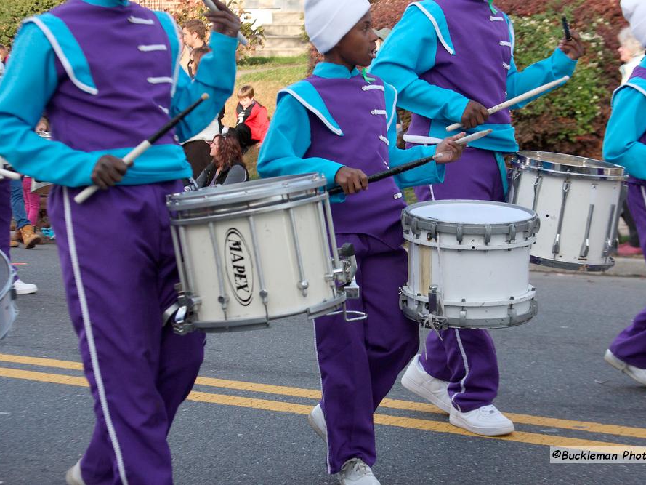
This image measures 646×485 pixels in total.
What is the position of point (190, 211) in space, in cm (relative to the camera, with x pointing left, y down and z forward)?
(41, -10, 317)

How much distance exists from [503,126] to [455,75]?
12.9 inches

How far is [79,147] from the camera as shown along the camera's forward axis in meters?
3.29

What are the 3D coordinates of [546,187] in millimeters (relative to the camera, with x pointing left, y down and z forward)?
(-1016, -251, 4577)

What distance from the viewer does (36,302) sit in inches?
309

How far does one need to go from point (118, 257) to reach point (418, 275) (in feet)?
4.01

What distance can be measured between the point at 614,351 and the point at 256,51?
50.3 feet

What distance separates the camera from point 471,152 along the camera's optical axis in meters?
4.71

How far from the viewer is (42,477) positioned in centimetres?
434

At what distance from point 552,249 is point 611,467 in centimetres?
100

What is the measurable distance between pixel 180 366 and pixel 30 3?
16.5 meters

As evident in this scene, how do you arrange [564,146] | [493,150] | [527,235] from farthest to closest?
[564,146] → [493,150] → [527,235]

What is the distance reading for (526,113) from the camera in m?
10.4

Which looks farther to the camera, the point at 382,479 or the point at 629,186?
the point at 629,186

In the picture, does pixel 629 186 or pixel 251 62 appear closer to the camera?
pixel 629 186

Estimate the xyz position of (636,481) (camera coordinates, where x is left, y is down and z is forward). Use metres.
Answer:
(-1.30, 0.99, 4.17)

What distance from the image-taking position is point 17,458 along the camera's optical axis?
455 centimetres

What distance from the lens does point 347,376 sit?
3.96 m

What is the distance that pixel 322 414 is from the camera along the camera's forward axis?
4.35 meters

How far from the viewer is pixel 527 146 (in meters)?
10.8

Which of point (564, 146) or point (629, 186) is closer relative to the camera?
point (629, 186)

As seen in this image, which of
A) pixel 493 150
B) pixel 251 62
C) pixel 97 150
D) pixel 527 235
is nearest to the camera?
pixel 97 150

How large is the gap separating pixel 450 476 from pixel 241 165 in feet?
16.0
